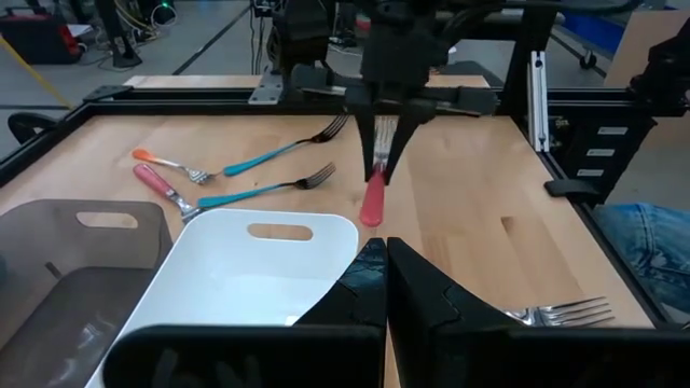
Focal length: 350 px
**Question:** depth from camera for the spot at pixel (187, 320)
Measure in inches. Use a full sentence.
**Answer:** The distance between the lens and the spot at pixel (187, 320) is 11.0 in.

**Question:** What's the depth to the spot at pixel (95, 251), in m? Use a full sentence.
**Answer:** Seen from the camera, the spot at pixel (95, 251) lies at a depth of 0.335 m.

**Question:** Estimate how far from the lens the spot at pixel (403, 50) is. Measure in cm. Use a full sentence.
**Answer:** The distance between the lens and the spot at pixel (403, 50) is 27.4 cm.

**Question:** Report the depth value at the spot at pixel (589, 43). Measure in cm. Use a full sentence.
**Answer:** Relative to the camera, the spot at pixel (589, 43) sits at a depth of 215.3 cm.

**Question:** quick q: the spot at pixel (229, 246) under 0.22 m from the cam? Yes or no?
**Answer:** No

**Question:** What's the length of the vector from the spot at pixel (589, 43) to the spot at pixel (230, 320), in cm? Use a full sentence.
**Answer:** The estimated distance from the spot at pixel (230, 320) to the spot at pixel (589, 43) is 267.2 cm.

